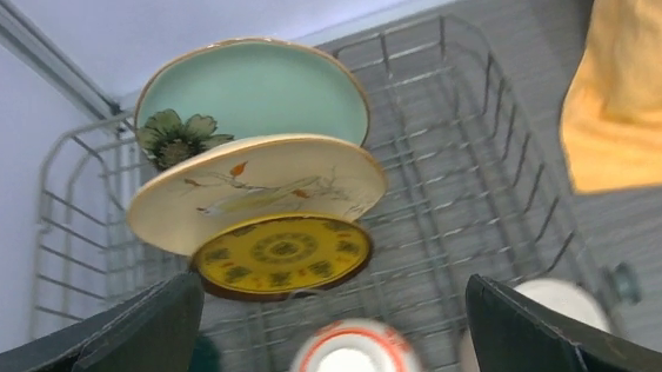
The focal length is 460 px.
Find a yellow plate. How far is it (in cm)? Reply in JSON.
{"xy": [262, 259], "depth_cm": 39.2}
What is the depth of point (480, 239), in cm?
42.8
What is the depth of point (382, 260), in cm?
43.8
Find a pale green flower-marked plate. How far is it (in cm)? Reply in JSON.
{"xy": [236, 88], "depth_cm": 36.6}
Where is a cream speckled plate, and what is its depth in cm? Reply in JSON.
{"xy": [254, 177], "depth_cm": 34.8}
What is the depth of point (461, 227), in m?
0.43
